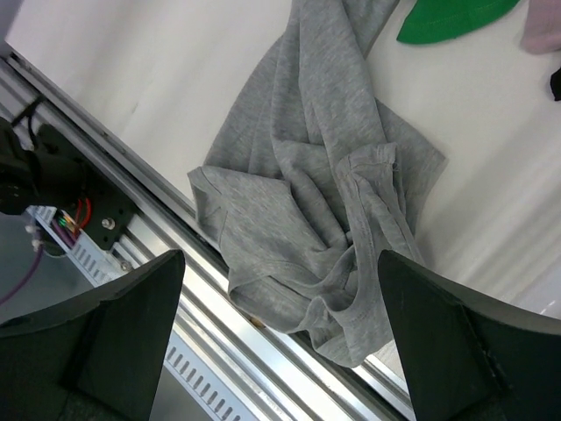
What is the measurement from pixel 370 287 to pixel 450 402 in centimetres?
16.5

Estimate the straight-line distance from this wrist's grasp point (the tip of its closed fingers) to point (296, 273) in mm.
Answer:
164

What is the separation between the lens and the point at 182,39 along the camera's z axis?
39.1 cm

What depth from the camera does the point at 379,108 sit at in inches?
12.12

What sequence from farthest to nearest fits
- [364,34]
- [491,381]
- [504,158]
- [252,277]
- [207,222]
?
[207,222], [252,277], [364,34], [504,158], [491,381]

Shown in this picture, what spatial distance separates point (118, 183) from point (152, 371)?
0.347m

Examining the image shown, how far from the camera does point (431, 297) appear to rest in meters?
0.098

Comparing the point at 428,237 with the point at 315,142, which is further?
the point at 315,142

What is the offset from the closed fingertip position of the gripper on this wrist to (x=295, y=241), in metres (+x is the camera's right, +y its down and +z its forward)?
(0.012, 0.005, 0.162)

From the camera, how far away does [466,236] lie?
0.280 m

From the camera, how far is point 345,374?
0.322 metres

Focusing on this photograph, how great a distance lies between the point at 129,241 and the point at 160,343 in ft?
1.037

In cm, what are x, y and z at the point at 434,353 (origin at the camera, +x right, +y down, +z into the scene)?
(4.3, 3.9, 9.7)

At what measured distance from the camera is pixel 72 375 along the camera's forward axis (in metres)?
0.072

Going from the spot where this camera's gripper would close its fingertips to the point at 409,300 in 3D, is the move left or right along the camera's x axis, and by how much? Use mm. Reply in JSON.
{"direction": "right", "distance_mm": 44}

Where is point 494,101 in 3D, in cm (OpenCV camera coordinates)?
(17.2, -9.2, 27.7)

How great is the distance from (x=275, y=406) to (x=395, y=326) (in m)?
0.255

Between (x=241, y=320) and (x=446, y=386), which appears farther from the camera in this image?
(x=241, y=320)

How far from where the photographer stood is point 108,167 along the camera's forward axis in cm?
42.0

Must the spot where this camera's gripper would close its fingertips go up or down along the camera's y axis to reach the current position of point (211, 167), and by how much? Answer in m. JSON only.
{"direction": "up", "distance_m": 0.063}

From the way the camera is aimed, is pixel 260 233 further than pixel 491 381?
Yes

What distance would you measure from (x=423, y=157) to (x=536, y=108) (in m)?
0.090

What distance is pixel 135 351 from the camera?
0.102 meters

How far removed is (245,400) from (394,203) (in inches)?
9.62

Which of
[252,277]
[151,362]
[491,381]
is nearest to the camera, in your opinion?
[491,381]

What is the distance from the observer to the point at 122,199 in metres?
0.400

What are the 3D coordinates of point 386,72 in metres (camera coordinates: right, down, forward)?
(0.092, -0.128, 0.309)
